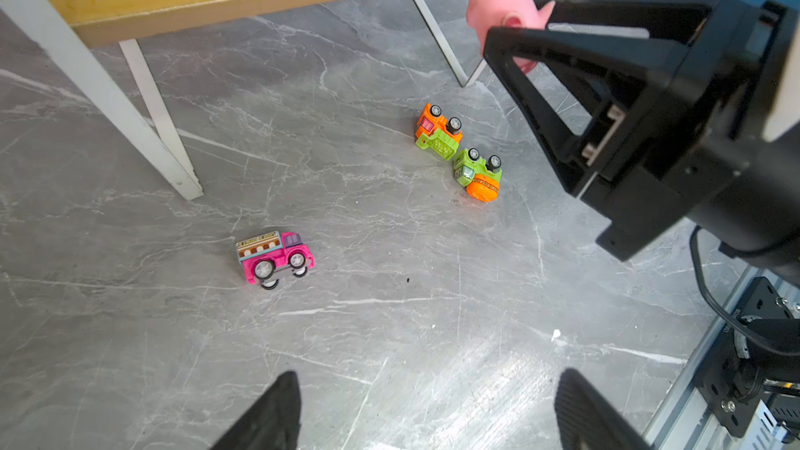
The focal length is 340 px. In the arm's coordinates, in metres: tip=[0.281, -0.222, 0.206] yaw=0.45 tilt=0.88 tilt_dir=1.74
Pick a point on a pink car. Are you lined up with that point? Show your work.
Pink car: at (278, 249)
Spot straight below the gripper: (348, 356)
Error right in the image ≈ -0.060 m
Error up in the image ≈ 0.070 m
Image right, in the arm's axes = (cos(yaw), sin(yaw)) = (cos(0.45), sin(0.45)) = (0.900, 0.435)
Image up, in the arm's axes = (-sin(yaw), cos(yaw)) = (-0.435, 0.900)
Move = error right · image right + error up · image up = -0.060 · (0.900, 0.435) + 0.070 · (-0.435, 0.900) = (-0.084, 0.037) m
New position = tip + move = (0.281, -0.222) + (-0.084, 0.037) = (0.197, -0.185) m
Distance to move = √((-0.084)² + 0.037²) = 0.092 m
Lined up (within 0.02 m)? 0.092 ≥ 0.02, so no
